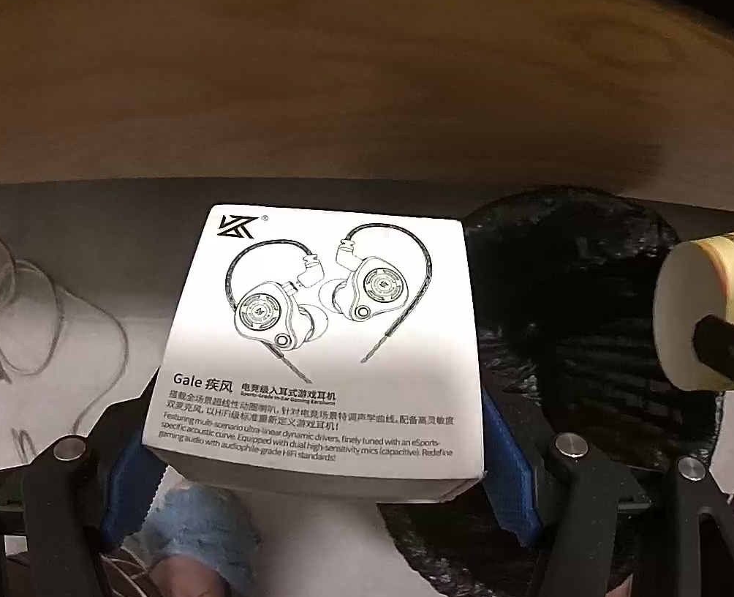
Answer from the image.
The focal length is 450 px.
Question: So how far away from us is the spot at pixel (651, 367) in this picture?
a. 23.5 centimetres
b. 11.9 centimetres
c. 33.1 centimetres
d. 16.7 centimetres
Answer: c

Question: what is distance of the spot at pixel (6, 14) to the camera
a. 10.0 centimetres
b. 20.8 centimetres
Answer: a

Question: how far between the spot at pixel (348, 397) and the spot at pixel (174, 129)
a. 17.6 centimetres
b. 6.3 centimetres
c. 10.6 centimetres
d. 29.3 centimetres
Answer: a

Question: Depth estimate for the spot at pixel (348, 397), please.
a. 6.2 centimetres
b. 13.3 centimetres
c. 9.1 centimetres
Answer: c

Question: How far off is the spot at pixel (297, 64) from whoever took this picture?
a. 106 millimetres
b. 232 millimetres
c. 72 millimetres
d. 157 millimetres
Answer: d

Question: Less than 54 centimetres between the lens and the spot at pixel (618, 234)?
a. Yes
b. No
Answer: a

